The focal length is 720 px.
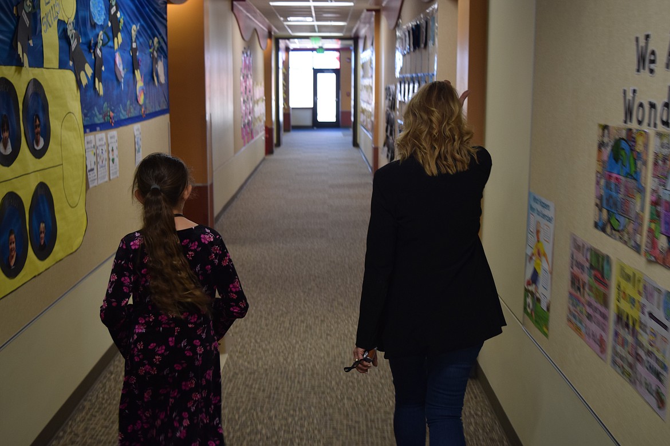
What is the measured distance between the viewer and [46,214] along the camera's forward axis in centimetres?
305

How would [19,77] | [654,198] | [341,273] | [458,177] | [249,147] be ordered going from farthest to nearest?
[249,147], [341,273], [19,77], [458,177], [654,198]

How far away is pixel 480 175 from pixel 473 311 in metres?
0.42

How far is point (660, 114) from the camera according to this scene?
5.28 feet

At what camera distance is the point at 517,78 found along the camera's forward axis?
3.03 meters

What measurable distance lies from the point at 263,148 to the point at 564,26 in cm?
1270

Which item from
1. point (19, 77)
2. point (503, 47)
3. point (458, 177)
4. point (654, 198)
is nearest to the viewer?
point (654, 198)

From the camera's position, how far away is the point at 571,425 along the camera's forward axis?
2.30 m

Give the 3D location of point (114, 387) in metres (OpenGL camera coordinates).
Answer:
(-1.13, -0.85, -3.71)

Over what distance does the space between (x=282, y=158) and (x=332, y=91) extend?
10931 millimetres

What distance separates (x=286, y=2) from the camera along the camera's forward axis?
1069cm

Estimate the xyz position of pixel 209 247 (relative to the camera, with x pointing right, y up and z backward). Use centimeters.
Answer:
(-37, -7, -211)

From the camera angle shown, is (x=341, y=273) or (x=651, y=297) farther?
(x=341, y=273)

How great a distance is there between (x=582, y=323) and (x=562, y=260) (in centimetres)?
27

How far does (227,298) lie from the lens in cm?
217

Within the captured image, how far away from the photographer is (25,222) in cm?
282

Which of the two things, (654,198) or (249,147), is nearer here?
(654,198)

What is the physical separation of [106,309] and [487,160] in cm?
123

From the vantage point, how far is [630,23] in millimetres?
1801

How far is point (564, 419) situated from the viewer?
2375 millimetres

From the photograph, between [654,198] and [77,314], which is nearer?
[654,198]

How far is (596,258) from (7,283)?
6.69 ft

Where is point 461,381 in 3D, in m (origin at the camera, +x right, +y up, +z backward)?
(0.40, -0.50, -2.29)
